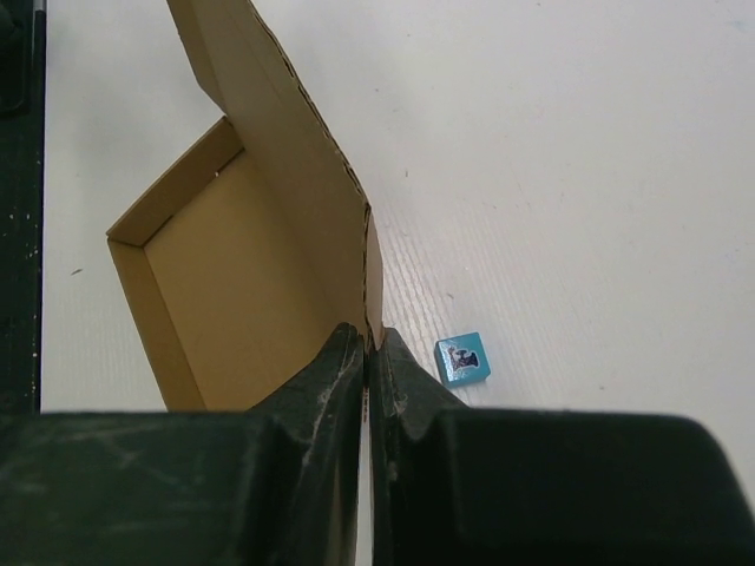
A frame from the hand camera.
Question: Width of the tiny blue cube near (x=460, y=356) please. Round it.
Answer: The tiny blue cube near (x=460, y=356): about 3 cm.

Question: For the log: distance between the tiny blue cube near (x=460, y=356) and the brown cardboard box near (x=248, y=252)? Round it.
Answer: approx 16 cm

